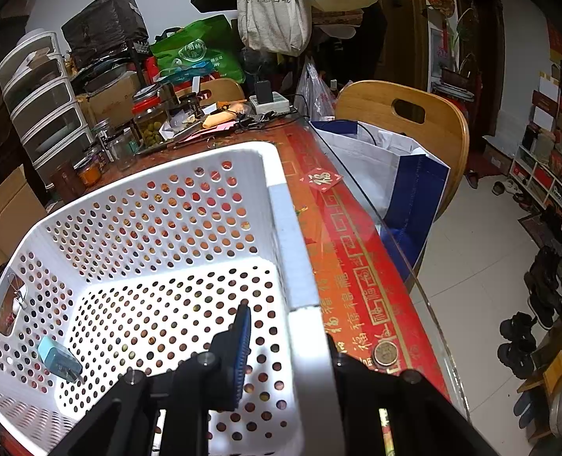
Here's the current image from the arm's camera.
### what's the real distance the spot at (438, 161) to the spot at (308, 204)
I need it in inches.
12 inches

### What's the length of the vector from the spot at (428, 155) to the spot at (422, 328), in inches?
15 inches

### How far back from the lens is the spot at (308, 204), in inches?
13 inches

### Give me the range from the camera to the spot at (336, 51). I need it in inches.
30 inches

